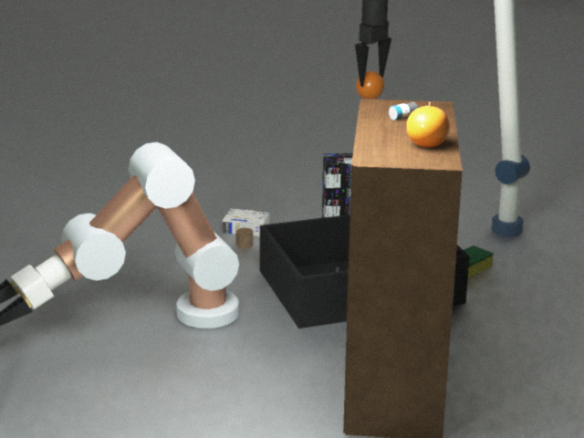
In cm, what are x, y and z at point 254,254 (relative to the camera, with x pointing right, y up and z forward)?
(-9.4, -8.7, 276.2)

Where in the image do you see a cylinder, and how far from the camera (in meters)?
(245, 237), 2.781 meters

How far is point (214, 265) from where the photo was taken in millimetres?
2361

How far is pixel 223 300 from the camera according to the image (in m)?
2.432

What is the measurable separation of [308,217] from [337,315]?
59.0cm

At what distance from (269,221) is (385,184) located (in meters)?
1.098

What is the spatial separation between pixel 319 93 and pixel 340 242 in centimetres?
142.4

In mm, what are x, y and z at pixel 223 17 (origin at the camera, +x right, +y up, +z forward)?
(-317, 927, 5122)

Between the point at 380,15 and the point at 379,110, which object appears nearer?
the point at 379,110

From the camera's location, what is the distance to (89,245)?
7.383 ft

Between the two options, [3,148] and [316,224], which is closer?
[316,224]

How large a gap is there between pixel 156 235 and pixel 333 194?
46.7 centimetres

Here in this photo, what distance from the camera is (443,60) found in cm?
446.1

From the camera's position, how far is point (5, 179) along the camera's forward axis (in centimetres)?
321.8

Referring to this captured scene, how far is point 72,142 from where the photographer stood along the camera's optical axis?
11.530 ft

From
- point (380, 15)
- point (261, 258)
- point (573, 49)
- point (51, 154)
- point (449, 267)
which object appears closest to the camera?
point (449, 267)

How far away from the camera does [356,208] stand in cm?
186.5

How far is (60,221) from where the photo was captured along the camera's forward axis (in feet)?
9.647
